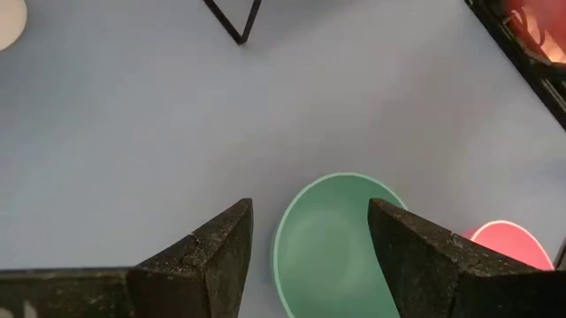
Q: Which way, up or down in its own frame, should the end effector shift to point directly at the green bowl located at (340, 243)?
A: Down.
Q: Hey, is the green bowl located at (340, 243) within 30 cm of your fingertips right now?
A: Yes.
